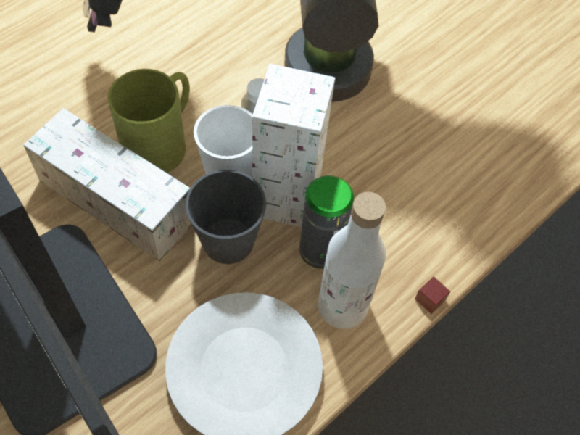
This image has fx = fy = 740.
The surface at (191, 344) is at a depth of 840 mm.
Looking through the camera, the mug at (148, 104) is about 964 mm away.
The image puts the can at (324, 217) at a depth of 796 mm.
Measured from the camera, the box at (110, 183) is 862 mm away.
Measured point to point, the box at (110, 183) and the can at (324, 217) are 257 mm apart.
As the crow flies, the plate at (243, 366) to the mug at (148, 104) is 363 mm.
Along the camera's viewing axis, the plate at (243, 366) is 838 mm out.
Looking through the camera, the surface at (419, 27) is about 1116 mm away.
